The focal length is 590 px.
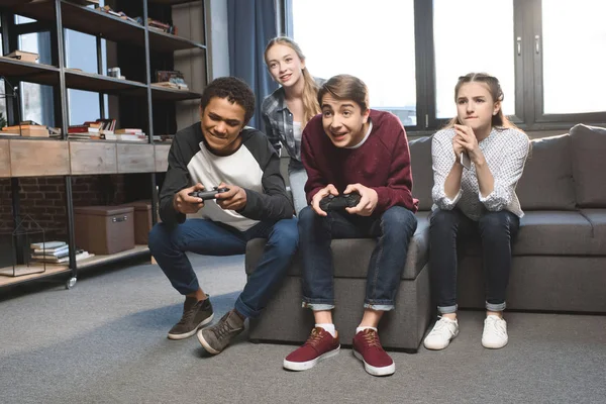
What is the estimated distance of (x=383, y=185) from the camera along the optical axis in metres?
1.84

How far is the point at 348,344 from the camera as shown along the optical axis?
5.97 feet

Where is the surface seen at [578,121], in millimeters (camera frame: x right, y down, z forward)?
(1615, -471, 3443)

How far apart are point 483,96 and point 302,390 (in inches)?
44.7

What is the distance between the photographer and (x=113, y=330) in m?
2.13

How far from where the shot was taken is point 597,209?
8.11ft

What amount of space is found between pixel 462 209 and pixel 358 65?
2355 mm

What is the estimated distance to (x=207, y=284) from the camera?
2906mm

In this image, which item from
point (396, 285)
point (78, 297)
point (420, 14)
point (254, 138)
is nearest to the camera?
point (396, 285)

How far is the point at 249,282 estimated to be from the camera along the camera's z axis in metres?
1.83

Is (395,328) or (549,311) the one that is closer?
(395,328)

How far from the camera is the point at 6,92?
3150mm

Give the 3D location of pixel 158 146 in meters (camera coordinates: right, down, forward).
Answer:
(-0.89, -0.34, 3.61)

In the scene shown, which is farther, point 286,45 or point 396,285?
point 286,45

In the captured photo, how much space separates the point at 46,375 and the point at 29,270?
4.36 feet

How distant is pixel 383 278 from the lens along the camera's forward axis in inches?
66.7

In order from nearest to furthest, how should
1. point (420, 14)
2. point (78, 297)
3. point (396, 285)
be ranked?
point (396, 285) < point (78, 297) < point (420, 14)

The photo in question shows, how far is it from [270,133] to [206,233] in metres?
0.69

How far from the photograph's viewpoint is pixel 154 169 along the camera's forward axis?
3551 millimetres

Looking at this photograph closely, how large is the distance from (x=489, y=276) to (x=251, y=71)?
264 centimetres

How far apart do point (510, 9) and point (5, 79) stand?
2945 mm

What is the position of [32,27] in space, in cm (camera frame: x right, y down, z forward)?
(-154, -99, 333)

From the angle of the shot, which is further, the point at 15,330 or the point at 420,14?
the point at 420,14
